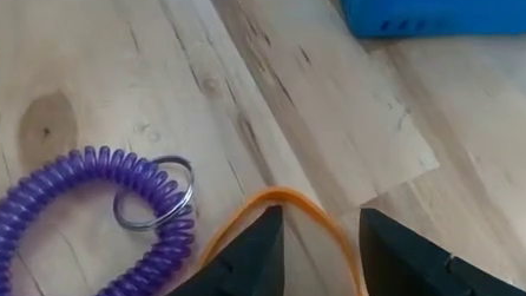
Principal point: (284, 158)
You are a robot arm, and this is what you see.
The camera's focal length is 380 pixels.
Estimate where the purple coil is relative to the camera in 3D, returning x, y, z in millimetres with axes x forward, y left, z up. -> (92, 50, -3)
